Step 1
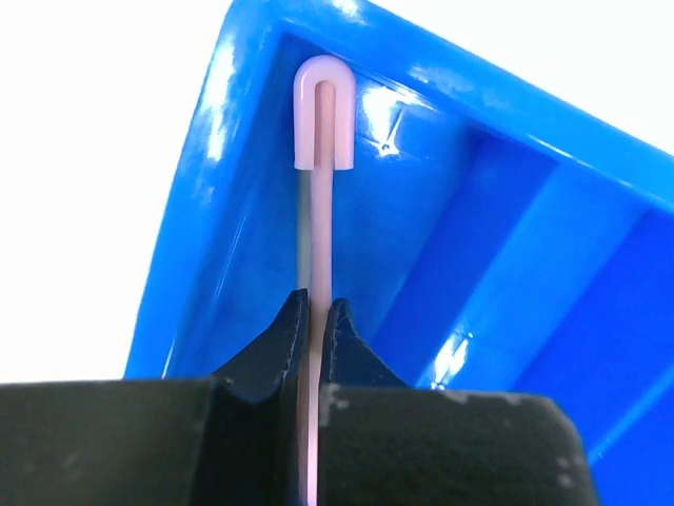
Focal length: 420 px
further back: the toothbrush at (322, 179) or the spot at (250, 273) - the spot at (250, 273)
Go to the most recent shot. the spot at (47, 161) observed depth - 172 mm
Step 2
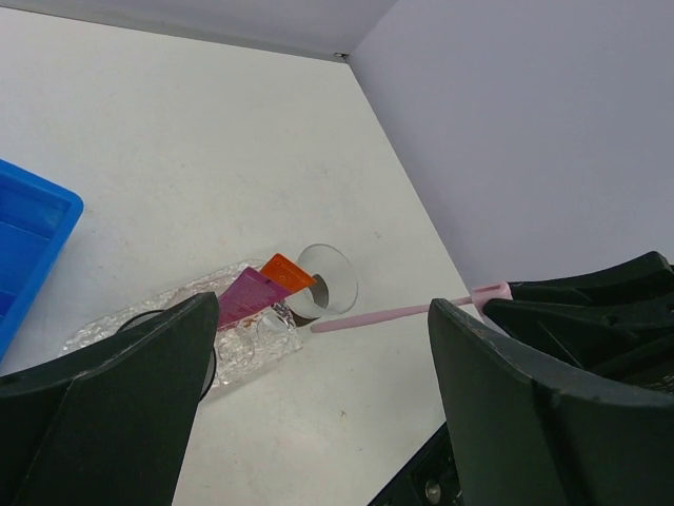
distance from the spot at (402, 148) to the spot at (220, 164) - 461 mm
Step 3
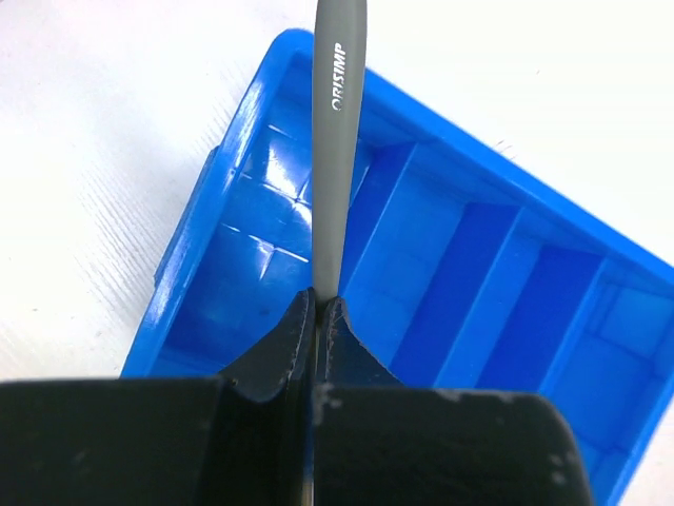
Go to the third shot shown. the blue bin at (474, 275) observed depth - 269 mm
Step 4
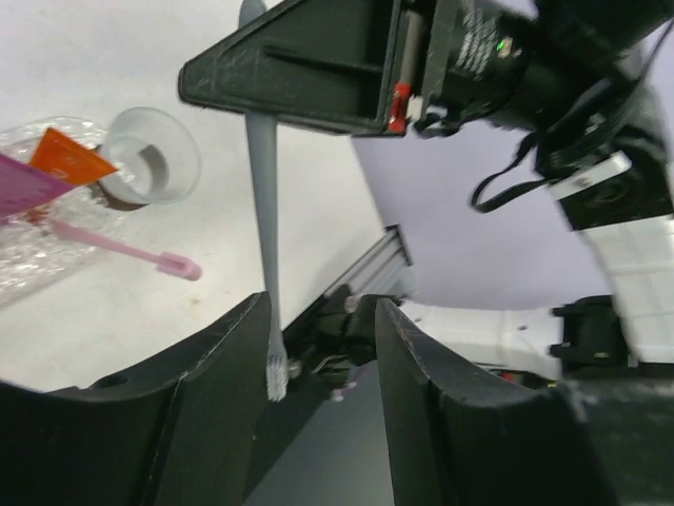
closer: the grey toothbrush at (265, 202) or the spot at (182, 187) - the grey toothbrush at (265, 202)
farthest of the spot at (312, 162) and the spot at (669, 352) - the spot at (312, 162)
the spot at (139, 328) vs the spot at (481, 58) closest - the spot at (481, 58)
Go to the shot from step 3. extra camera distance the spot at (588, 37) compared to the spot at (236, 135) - 139 mm
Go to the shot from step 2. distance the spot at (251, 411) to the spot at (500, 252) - 574 mm
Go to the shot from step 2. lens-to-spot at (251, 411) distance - 458 mm
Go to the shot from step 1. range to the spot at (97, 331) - 209 mm
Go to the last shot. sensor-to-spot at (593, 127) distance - 217 mm
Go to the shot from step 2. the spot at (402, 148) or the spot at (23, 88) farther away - the spot at (402, 148)
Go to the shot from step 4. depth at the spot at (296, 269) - 616 mm
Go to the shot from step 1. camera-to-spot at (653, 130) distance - 165 mm
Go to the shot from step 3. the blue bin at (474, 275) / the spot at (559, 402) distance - 181 mm
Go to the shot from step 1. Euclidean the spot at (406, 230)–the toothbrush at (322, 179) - 82 mm
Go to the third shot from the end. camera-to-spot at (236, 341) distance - 477 mm
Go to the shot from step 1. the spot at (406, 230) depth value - 182 mm
